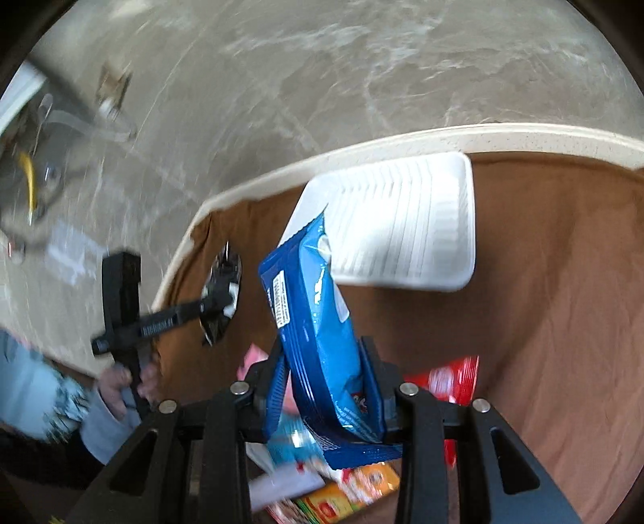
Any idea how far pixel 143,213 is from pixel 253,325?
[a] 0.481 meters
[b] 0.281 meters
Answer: a
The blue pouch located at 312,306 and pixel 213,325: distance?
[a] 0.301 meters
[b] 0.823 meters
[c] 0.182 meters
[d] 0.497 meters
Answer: c
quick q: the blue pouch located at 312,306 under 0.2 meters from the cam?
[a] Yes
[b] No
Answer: a
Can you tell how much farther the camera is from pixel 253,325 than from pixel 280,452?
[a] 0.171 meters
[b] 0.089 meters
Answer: a
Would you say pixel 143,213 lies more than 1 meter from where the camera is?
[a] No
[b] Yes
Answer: a
